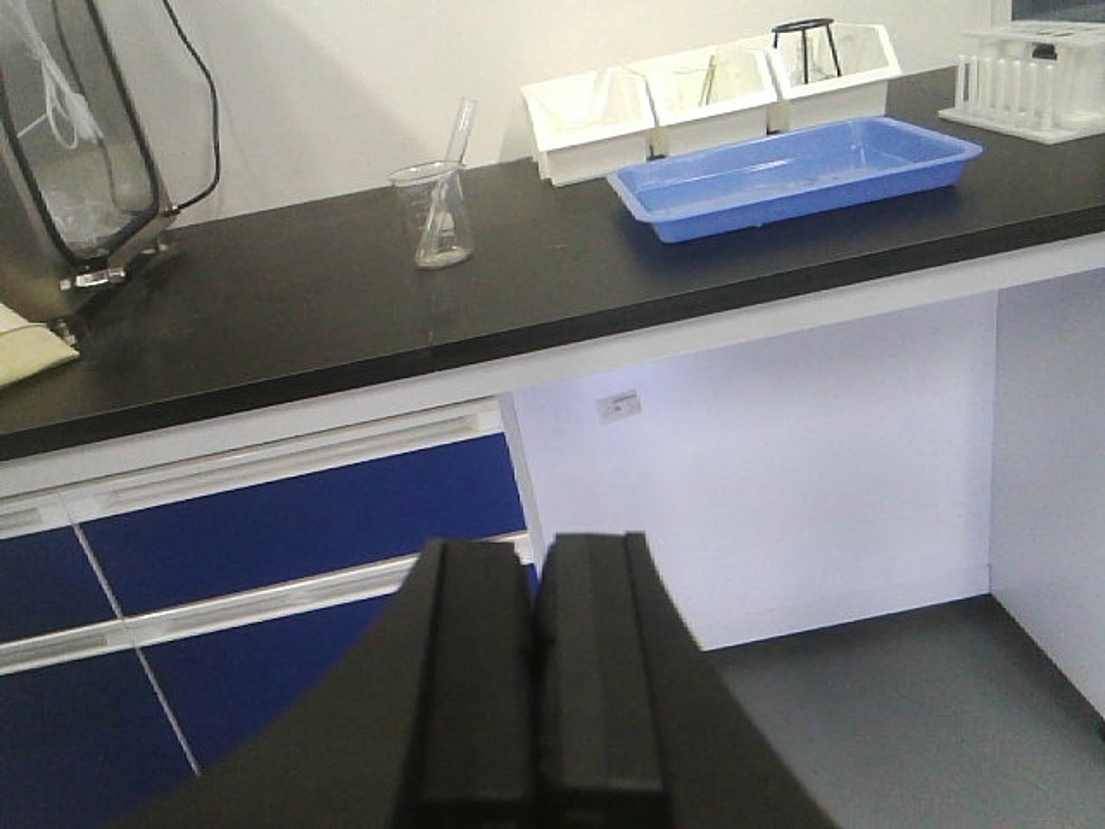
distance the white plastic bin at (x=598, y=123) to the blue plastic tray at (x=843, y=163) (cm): 42.6
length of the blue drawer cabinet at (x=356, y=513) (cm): 38.6
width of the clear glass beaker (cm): 6.3
